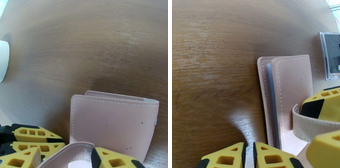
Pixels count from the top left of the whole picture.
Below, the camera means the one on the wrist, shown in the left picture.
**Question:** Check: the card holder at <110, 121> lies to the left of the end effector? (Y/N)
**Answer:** N

